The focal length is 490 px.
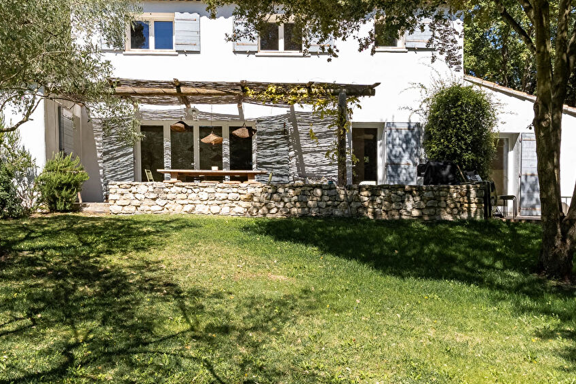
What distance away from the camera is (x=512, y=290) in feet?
25.5

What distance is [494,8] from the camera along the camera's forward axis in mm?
9332

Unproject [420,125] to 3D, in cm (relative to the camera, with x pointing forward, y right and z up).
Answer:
(1601, 392, 207)

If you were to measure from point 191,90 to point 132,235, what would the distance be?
4.90 m

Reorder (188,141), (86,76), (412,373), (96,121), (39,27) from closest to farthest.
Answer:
(412,373)
(39,27)
(86,76)
(96,121)
(188,141)

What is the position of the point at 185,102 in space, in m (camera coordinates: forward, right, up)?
(14.09, -3.09, 2.66)

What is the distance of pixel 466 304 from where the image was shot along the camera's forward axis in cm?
705

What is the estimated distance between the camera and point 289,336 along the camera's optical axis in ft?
18.0

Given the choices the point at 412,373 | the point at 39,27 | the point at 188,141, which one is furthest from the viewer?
the point at 188,141

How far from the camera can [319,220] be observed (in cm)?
1242

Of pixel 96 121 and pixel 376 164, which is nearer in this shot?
pixel 96 121

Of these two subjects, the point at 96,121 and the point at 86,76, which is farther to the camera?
the point at 96,121

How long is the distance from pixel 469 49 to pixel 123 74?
19.4 meters

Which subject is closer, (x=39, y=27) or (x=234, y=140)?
(x=39, y=27)

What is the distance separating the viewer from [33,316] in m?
5.38

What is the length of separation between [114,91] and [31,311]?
19.6 feet

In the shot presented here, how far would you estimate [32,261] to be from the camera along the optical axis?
7.58 meters

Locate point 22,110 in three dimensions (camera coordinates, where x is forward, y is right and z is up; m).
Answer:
(11.50, -6.83, 2.10)

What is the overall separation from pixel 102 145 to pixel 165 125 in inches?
84.3

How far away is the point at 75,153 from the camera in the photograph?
1531 centimetres

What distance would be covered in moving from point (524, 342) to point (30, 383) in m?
5.18

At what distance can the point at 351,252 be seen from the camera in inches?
373

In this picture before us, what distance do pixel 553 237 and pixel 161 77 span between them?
11.1 meters
